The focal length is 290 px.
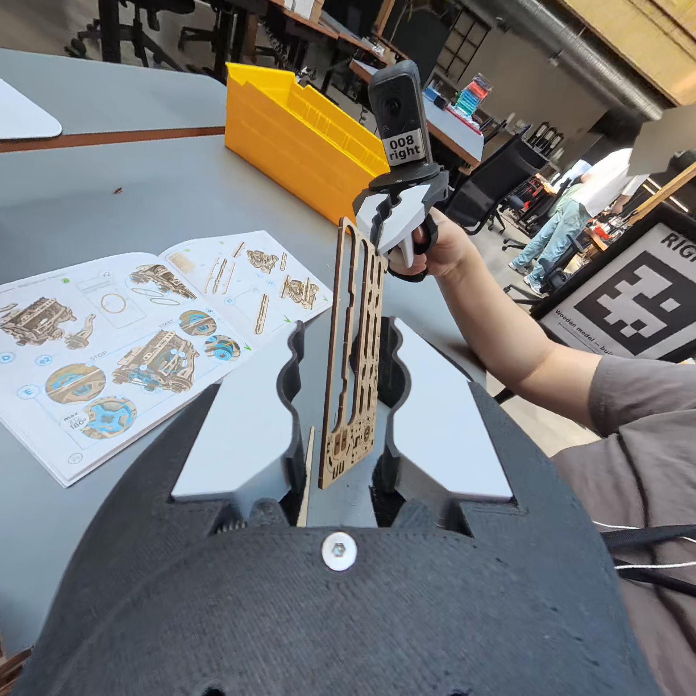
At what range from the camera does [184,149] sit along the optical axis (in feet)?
1.359

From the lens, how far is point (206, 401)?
87 millimetres

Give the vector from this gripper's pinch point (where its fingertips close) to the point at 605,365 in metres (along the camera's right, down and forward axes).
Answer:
(0.334, 0.037, 0.226)

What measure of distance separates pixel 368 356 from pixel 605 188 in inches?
141.25

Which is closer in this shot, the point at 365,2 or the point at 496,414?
the point at 496,414

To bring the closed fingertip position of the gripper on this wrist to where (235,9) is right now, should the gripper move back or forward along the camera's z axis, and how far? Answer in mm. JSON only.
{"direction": "forward", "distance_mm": 1841}

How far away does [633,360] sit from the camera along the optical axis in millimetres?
369

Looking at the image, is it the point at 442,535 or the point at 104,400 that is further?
the point at 104,400

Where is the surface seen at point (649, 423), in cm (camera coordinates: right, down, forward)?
(32.2, 8.1, 31.1)

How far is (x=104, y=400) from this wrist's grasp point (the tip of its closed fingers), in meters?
0.175

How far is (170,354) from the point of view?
9.06 inches

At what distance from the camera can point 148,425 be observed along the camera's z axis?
198mm

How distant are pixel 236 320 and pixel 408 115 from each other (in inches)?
9.92

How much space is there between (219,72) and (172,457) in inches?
138.33

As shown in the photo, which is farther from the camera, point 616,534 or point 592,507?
point 592,507

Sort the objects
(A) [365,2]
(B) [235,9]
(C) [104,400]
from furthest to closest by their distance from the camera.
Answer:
1. (A) [365,2]
2. (B) [235,9]
3. (C) [104,400]

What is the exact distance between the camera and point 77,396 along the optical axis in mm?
189

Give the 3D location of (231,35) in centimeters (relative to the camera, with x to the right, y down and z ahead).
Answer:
(-92.4, -247.1, 230.8)

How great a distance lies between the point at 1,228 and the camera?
0.753 feet

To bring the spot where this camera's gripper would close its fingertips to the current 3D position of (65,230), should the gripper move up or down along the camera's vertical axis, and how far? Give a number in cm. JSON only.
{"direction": "up", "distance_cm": 8.8}

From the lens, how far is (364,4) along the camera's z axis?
16.276ft

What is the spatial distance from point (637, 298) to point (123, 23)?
3540 millimetres

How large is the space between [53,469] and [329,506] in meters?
0.174

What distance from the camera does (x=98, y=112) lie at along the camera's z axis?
37.0 centimetres

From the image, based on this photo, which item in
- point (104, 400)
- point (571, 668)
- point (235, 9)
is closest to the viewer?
point (571, 668)

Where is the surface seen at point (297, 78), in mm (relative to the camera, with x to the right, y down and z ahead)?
(-533, -2843, 3076)

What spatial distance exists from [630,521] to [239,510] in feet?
1.208
